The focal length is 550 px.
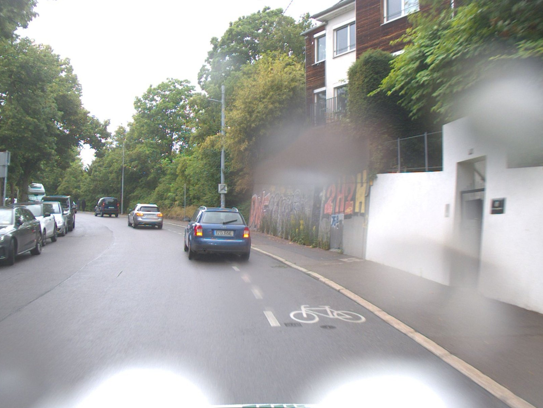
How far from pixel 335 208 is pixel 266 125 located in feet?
42.8

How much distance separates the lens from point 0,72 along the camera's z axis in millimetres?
24636

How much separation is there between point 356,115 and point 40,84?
56.0ft

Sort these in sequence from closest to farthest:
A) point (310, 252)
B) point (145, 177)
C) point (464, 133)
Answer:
point (464, 133)
point (310, 252)
point (145, 177)

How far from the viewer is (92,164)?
252 feet

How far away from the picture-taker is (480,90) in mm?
10677

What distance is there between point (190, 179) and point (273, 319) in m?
42.1

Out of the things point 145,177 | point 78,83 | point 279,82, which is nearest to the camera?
point 279,82

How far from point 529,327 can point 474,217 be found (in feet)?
11.4

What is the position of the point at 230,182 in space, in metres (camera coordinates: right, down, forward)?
(-2.66, -1.33, 35.93)

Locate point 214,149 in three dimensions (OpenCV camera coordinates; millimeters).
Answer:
(-3842, -3483, 36742)

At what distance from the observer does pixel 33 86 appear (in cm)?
2725

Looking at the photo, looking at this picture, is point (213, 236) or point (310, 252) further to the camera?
point (310, 252)

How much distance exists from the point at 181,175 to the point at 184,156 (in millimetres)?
6276

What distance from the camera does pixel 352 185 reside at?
1682cm

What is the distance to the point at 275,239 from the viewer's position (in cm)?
2388

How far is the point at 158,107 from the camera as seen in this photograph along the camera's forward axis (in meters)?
57.2

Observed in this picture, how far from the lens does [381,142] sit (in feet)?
50.0

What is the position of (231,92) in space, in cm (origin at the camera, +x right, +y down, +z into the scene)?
(-274, -734, 3786)

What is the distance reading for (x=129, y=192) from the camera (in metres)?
71.5

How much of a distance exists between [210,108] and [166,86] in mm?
23562

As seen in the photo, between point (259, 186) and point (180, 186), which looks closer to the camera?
point (259, 186)

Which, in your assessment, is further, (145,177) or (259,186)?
(145,177)
